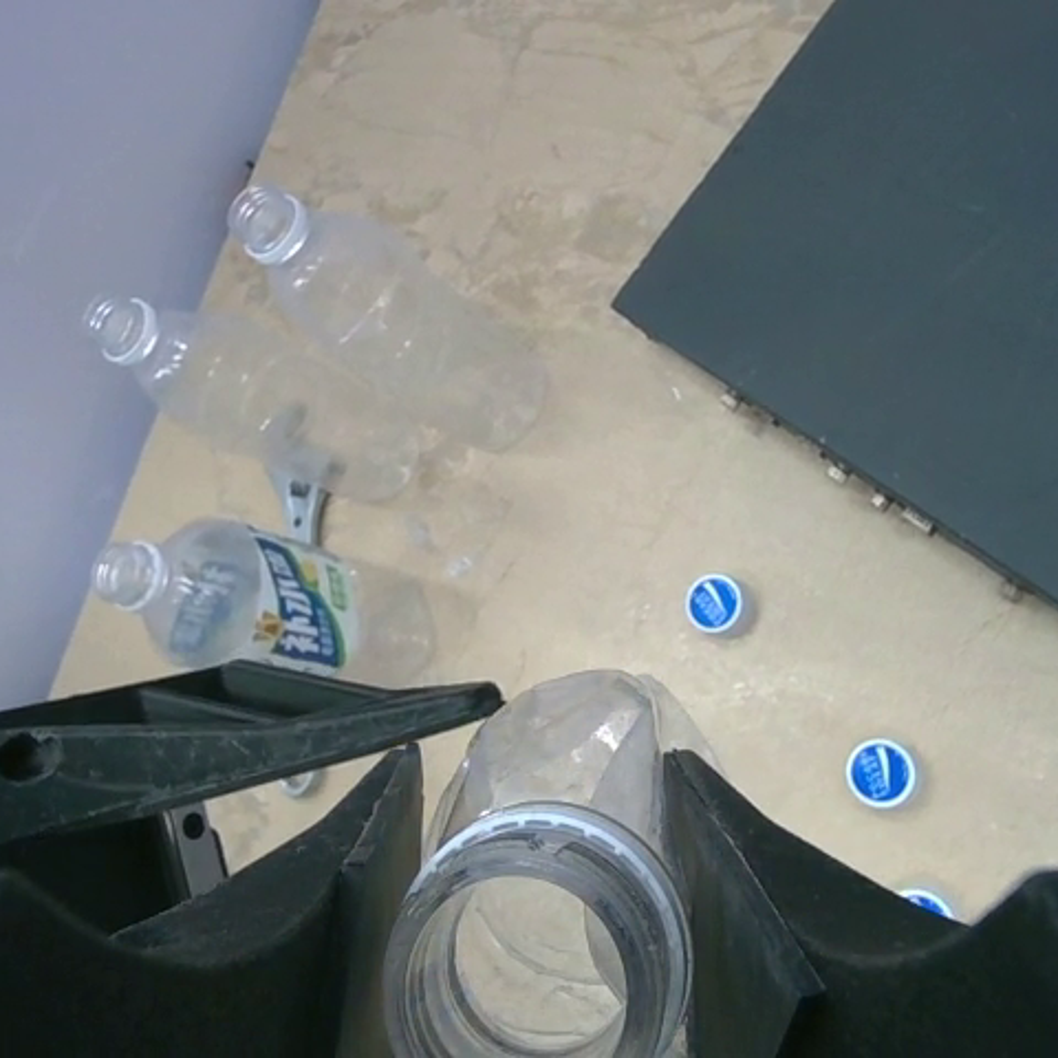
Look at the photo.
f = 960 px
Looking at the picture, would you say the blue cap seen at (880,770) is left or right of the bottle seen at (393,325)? right
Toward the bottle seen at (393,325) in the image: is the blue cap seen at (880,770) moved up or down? up
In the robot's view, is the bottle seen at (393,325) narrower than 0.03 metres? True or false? false
